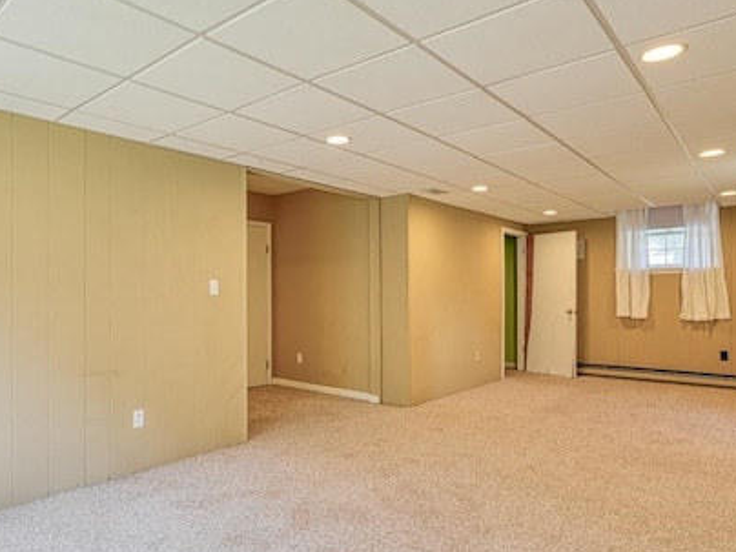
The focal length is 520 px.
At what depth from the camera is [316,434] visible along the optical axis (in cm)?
438

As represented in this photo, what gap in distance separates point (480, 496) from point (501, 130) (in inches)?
88.5

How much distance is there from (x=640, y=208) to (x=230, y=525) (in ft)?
20.4

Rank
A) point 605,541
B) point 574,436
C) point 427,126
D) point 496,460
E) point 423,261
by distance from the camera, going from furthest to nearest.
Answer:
point 423,261 > point 574,436 > point 496,460 > point 427,126 > point 605,541

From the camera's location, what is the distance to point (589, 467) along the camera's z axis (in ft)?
12.2

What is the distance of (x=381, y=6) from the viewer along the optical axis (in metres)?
1.86

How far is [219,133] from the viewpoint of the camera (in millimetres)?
3264

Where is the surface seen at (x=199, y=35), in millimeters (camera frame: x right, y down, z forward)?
(-669, -942, 2010)

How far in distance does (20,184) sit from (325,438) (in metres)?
2.88

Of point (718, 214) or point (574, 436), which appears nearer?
point (574, 436)

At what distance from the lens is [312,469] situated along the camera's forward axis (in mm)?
3524

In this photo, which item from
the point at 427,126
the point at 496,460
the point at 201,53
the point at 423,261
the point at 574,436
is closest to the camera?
the point at 201,53

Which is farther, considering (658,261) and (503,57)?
(658,261)

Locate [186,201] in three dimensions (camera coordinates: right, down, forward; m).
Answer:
(-1.35, -0.55, 3.72)

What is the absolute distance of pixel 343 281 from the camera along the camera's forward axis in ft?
19.5

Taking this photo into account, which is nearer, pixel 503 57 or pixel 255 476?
pixel 503 57

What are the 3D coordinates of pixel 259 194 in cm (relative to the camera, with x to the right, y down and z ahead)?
(-140, -103, 650)

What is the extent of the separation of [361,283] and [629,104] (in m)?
3.34

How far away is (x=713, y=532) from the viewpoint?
2768mm

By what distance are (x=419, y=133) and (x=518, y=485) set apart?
7.64ft

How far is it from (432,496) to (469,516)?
31 cm

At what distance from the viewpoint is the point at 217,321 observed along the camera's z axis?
155 inches

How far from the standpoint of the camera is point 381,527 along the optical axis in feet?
8.81
